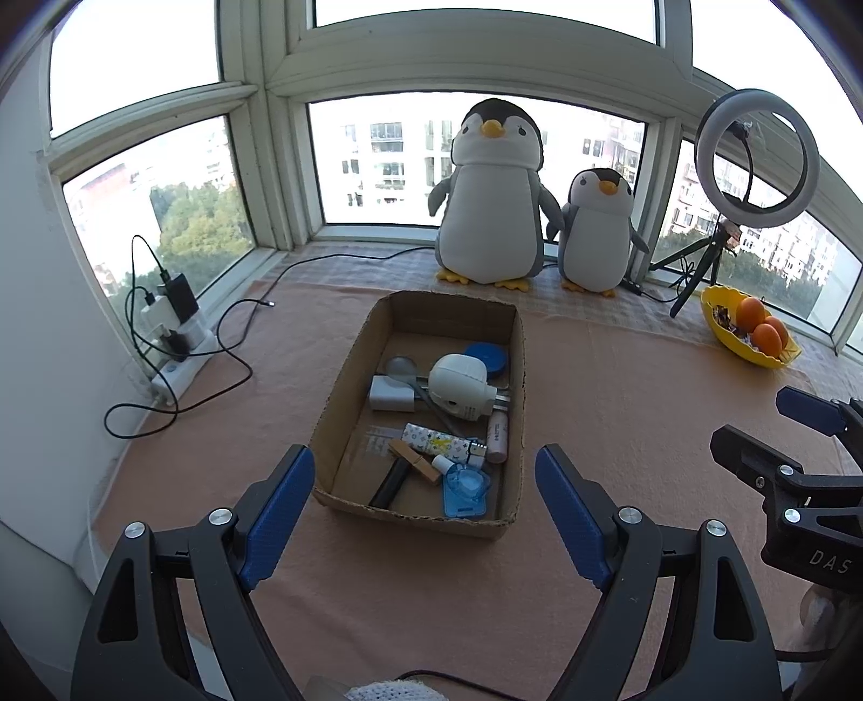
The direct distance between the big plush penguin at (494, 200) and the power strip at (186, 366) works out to 499 millimeters.
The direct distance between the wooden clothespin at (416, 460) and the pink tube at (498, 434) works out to 79 millimeters.
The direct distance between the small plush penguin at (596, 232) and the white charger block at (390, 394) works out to 397 millimeters.
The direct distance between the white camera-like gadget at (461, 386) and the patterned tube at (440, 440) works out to 54 millimeters.
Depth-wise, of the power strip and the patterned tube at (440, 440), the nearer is the patterned tube.
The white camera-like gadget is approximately 68 millimeters in width.
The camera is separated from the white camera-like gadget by 306 millimeters.
